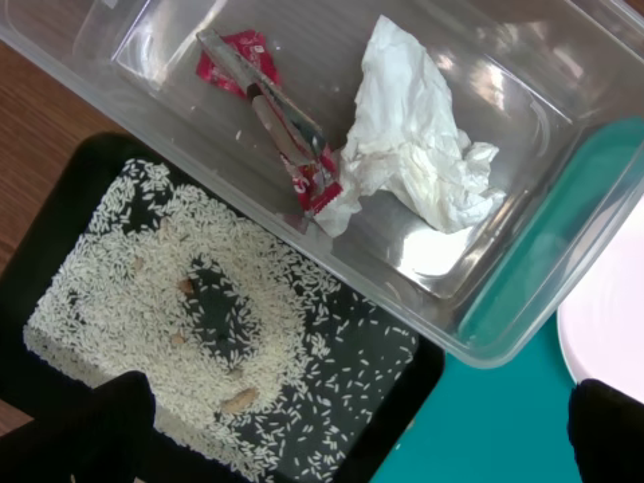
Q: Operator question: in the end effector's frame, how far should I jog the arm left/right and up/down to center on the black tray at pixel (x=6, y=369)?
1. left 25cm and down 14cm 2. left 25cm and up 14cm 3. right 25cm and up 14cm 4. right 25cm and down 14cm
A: 1. left 25cm and down 14cm
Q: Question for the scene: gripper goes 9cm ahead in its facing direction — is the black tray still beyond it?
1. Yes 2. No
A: 1. Yes
